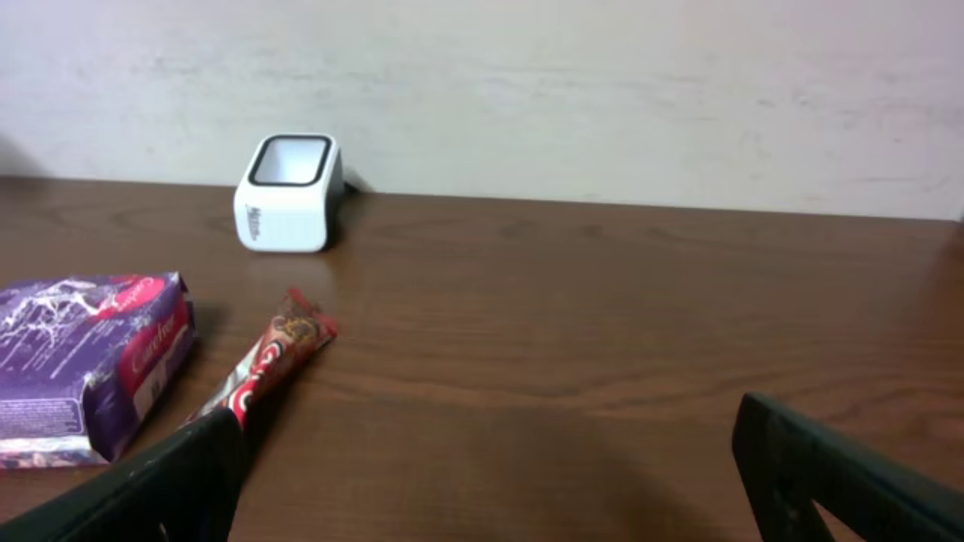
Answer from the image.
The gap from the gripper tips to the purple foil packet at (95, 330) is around 299 mm.
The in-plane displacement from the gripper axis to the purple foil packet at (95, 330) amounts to 229 mm to the left and 82 mm down.
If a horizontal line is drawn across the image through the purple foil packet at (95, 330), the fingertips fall below it.
